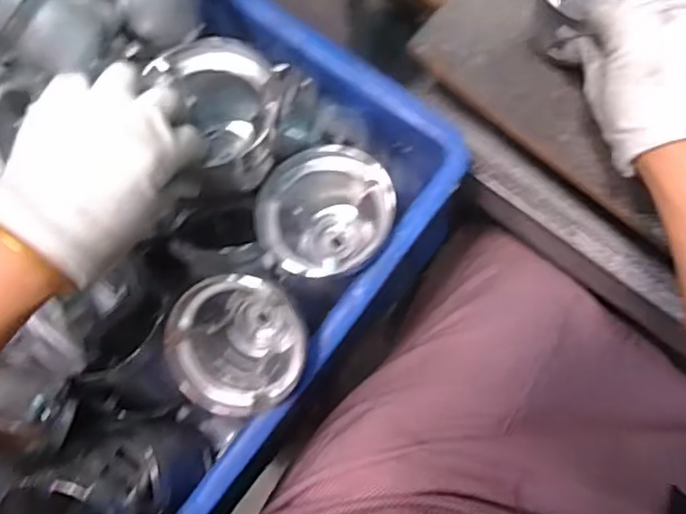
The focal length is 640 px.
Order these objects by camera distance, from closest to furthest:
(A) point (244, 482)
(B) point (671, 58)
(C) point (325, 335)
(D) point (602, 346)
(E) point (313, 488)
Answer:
(B) point (671, 58), (C) point (325, 335), (E) point (313, 488), (D) point (602, 346), (A) point (244, 482)

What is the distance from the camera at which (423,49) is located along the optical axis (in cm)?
50.3

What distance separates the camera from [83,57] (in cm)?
45.8

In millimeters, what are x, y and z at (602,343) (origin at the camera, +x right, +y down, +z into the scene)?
(259, 87, 639)

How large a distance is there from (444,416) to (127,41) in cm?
38.9

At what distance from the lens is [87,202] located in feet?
1.048

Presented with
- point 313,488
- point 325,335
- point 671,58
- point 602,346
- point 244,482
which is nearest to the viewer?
point 671,58

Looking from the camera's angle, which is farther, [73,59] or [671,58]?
[73,59]

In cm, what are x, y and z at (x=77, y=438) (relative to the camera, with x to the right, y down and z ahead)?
(-18.6, 12.7, 44.9)

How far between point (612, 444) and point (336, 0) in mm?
453

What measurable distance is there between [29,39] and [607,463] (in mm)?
572

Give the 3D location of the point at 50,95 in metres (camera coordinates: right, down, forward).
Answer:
(-0.153, -0.084, 0.335)

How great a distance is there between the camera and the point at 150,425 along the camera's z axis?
0.472m

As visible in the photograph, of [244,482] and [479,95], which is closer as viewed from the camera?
[479,95]

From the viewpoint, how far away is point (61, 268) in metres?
0.315

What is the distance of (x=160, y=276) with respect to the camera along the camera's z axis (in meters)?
0.496

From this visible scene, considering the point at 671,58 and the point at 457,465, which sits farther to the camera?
the point at 457,465

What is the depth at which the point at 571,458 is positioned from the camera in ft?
1.862

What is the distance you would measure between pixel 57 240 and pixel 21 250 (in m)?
0.017

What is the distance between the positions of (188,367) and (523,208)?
0.295m

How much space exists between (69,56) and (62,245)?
0.207 meters

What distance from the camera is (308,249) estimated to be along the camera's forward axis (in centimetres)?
50.4

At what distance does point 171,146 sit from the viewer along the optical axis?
34.7 cm
